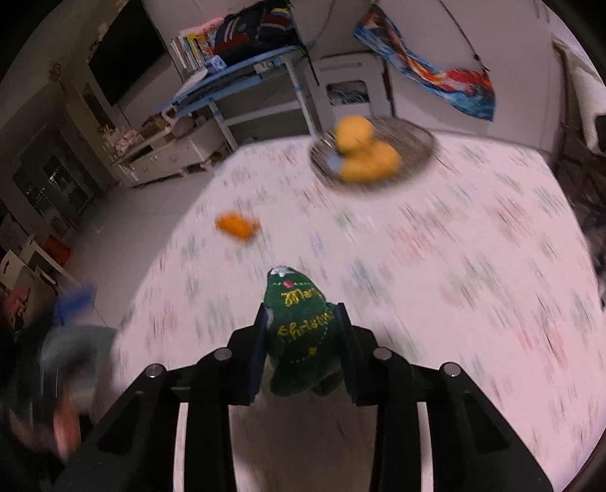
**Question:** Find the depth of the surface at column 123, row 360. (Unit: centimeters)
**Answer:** approx. 18.5 cm

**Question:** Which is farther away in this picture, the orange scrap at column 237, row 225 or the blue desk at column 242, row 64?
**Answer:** the blue desk

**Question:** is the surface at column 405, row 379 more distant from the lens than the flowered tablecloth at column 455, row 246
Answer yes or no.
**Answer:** no

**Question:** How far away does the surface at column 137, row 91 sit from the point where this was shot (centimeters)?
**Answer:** approx. 133.6 cm

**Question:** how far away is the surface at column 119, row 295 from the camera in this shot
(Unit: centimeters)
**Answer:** approx. 101.2 cm

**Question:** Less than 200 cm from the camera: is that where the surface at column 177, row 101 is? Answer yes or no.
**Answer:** yes

